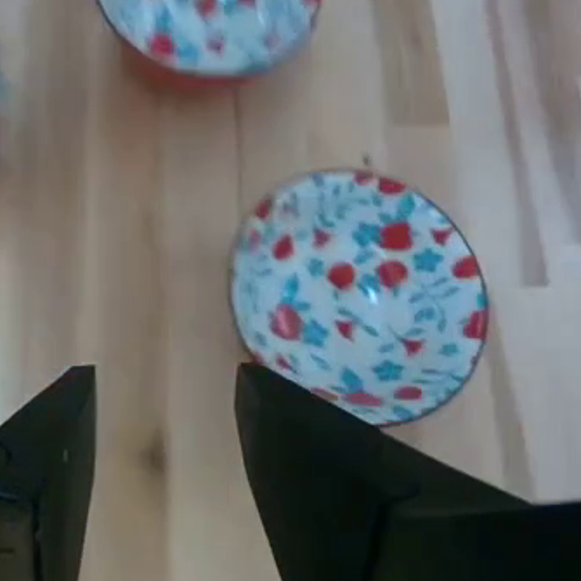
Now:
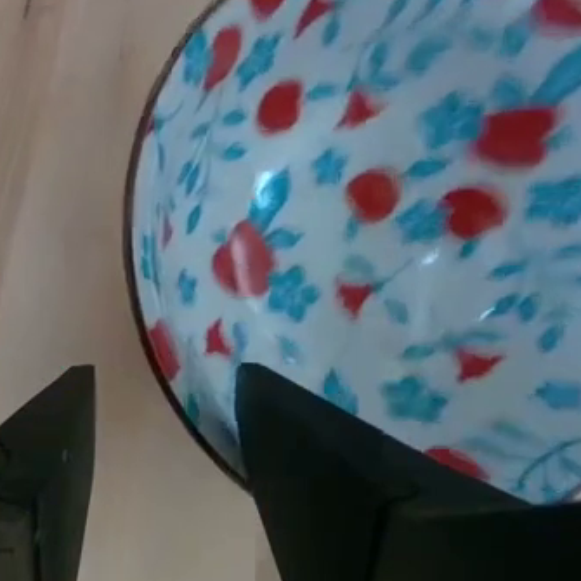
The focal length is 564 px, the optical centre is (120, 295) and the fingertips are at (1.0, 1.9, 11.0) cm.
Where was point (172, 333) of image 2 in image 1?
[262, 361]
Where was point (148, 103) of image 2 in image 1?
[228, 264]
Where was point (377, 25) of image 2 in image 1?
[316, 206]
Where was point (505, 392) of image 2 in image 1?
[427, 355]
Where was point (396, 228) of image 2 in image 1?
[358, 289]
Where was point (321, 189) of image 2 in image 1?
[315, 279]
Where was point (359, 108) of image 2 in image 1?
[321, 238]
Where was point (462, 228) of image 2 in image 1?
[388, 283]
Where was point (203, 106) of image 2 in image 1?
[249, 258]
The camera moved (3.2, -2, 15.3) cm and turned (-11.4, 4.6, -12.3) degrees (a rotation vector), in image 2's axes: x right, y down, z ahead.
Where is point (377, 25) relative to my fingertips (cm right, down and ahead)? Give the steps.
In image 1: (316, 206)
Lens distortion: small
With the camera's turn undone = (316, 206) rotated by (11.4, -4.6, 12.3) degrees = (301, 131)
Shift in y = 131 - 25 = 106 px
Pixels from centre = 131 - 295 = -164 px
Depth = (focal length × move down - pixels from centre × move ahead) / shift = (564 × (-2) - (-164) × 15.3) / 106 = (-1128 - (-2509.2)) / 106 = 1381.2 / 106 = 13.0 cm
Right of the camera = (x - centre x) × depth / focal length = (377 - 120) × 13.0 / 564 = 5.9 cm
Down from the camera = (y - centre y) × depth / focal length = (25 - 295) × 13.0 / 564 = -6.2 cm
Offset = (right, down, depth) - fingertips = (5.9, -6.2, 13.0) - (1.0, 1.9, 11.0) = (4.9, -8.1, 2.0) cm
Between the fingers? no
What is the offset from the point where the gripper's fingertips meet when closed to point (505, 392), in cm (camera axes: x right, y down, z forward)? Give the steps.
In image 1: (427, 355)
Lens distortion: small
With the camera's turn undone = (427, 355) rotated by (11.4, -4.6, 12.3) degrees = (361, 299)
Shift in x = 361 - 505 = -144 px
Pixels from centre = 361 - 120 = 241 px
Depth = (focal length × move right - pixels from centre × move ahead) / shift = (564 × 3.2 - 241 × 15.3) / (-144) = (1804.8 - 3687.3) / (-144) = -1882.5 / (-144) = 13.1 cm
Right of the camera ≈ 9.1 cm
Down from the camera ≈ 2.3 cm
Offset = (right, down, depth) - fingertips = (9.1, 2.3, 13.1) - (1.0, 1.9, 11.0) = (8.1, 0.4, 2.1) cm
Between the fingers? no
